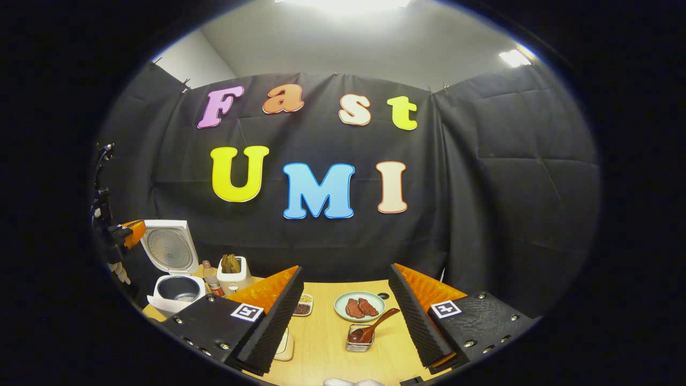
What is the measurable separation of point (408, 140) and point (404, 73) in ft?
2.478

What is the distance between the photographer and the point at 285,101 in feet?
2.409

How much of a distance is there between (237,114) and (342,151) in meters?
0.609

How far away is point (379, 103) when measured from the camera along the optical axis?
2.807ft

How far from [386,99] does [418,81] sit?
0.509 metres

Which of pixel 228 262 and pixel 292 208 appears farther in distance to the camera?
pixel 292 208

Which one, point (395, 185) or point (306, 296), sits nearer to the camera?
point (306, 296)

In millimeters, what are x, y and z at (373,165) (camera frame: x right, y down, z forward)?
(148, -173, 843)

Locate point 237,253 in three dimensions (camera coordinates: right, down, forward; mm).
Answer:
(-549, 331, 720)

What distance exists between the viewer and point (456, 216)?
0.765 meters

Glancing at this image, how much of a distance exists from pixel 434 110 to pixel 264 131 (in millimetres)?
1076

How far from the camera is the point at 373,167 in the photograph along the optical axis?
84.3cm

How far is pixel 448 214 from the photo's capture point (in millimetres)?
829

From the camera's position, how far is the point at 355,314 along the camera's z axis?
482 mm

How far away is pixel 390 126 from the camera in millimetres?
863

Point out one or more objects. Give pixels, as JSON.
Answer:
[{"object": "rice cooker", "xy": [174, 279]}, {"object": "small clear chopstick holder", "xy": [359, 348]}]

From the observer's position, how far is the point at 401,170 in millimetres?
855

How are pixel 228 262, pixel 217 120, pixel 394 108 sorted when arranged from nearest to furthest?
1. pixel 228 262
2. pixel 217 120
3. pixel 394 108
